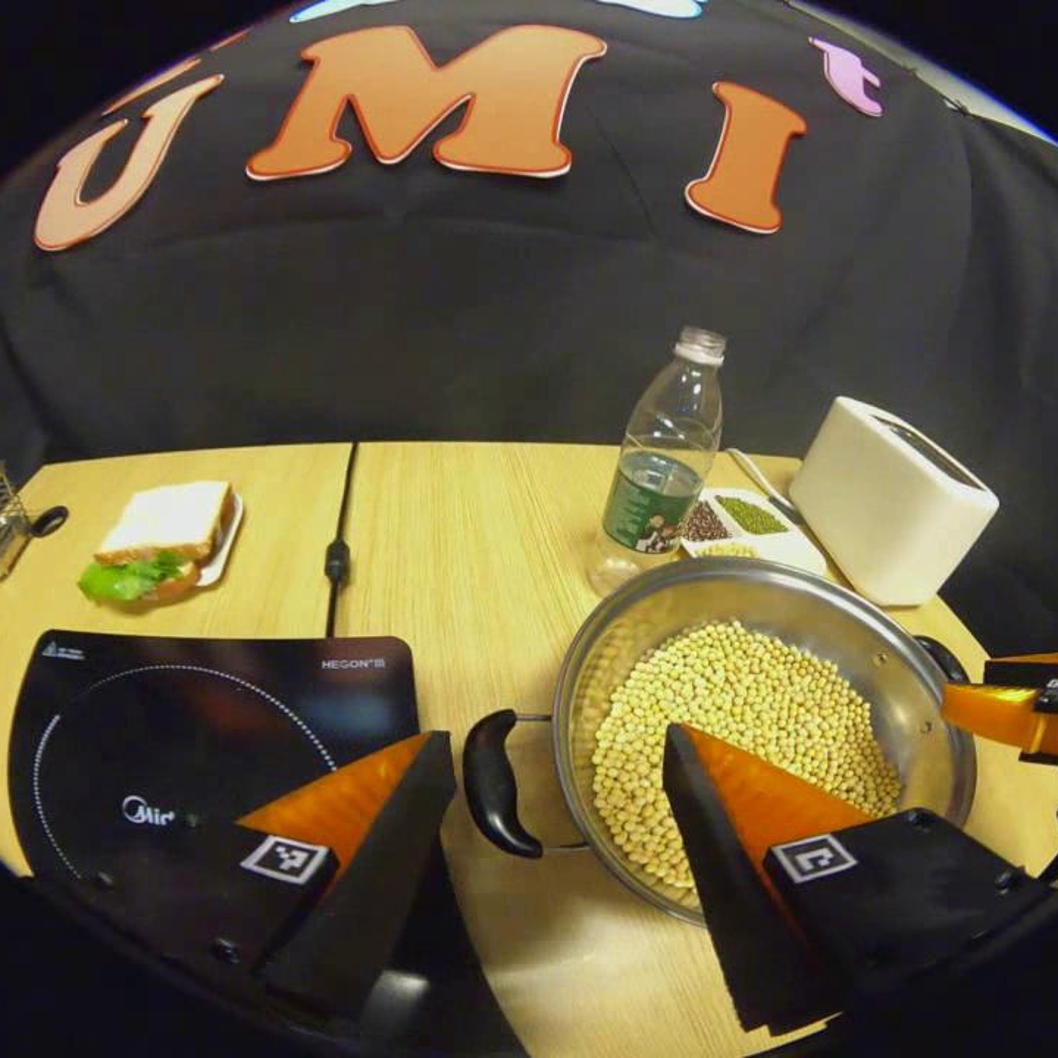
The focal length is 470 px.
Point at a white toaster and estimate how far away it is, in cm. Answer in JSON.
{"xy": [904, 545], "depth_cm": 34.5}
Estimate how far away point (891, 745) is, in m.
0.224
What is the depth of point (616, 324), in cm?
48.1
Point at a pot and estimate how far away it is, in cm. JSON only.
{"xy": [688, 592], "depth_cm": 27.7}
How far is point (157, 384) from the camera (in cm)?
37.2
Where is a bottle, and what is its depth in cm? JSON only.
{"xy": [669, 450], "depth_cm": 26.7}
